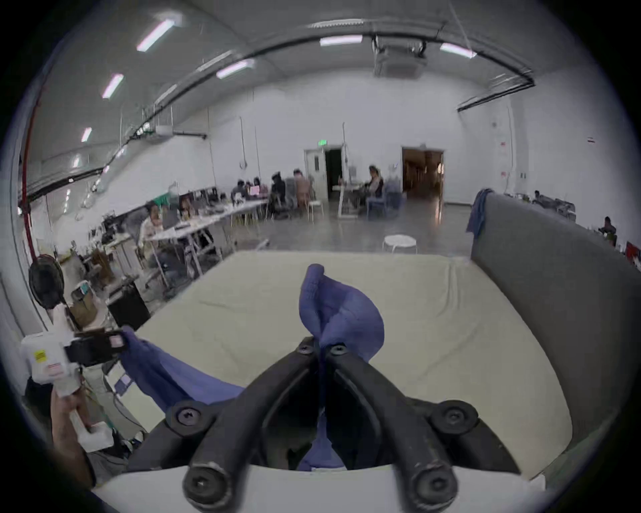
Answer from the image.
What's the range from the camera to point x=206, y=213?
A. 8 ft
B. 29 ft
C. 15 ft
D. 58 ft
A. 8 ft
How far is point x=406, y=231 to point x=427, y=240? Roughly is fine.
2 ft
Can you tell if point x=427, y=240 is closer to the camera than point x=406, y=231?
A. No
B. Yes
B. Yes
How far away does point x=172, y=340 sit from the point where this was shot?
A. 4 ft
B. 2 ft
B. 2 ft
Estimate depth: point x=305, y=128.
A. 10 ft
B. 6 ft
C. 37 ft
D. 20 ft
D. 20 ft
depth of point x=288, y=229
A. 14 ft
B. 8 ft
A. 14 ft
Estimate the distance between the camera and point x=374, y=223.
A. 64 ft
B. 141 ft
C. 29 ft
D. 13 ft
D. 13 ft
